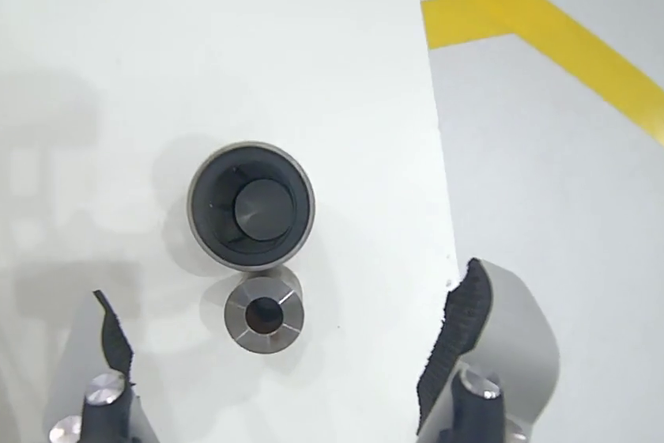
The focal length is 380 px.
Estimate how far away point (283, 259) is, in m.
0.153
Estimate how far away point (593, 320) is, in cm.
80.4
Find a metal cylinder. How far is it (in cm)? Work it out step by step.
Pixel: (265, 309)
Opposite edges: (225, 324), (303, 302)
Apparent size = √((303 - 225)² + (324 - 302)²) = 81 px
Actual size ≈ 3.8 cm
Distance = focal length · actual size / apparent size = 380 · 3.8 / 81 = 17.8 cm
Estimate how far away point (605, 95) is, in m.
0.746
